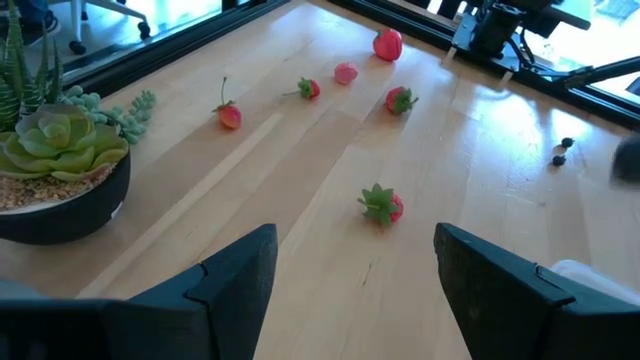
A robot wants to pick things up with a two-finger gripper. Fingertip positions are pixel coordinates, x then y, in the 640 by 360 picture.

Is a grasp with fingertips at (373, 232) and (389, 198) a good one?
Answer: Yes

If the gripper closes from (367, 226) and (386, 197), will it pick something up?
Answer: Yes

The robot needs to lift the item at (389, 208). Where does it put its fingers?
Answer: [[351, 187], [403, 234]]

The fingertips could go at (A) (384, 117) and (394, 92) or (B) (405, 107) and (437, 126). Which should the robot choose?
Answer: A

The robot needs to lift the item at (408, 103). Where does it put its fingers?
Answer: [[381, 96], [412, 114]]

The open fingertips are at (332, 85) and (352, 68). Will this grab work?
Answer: Yes

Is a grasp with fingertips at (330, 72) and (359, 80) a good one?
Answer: Yes

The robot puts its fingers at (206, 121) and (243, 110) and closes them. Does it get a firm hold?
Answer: Yes

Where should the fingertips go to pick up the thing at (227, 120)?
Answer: [[205, 119], [250, 121]]

